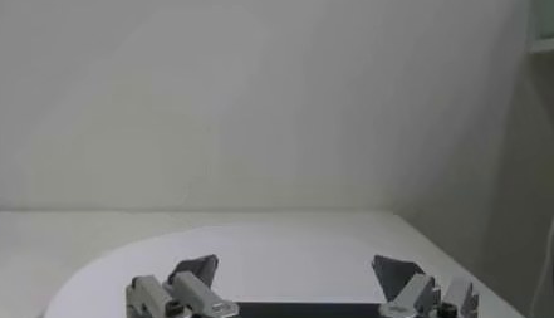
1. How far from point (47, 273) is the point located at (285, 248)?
25.9 centimetres.
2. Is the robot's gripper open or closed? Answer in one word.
Open
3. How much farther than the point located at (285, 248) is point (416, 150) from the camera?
17.8 centimetres.
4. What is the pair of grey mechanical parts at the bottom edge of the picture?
The gripper's fingers
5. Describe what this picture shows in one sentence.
A gripper with two grey fingers is held over a round white surface, with a plain pale wall behind it.
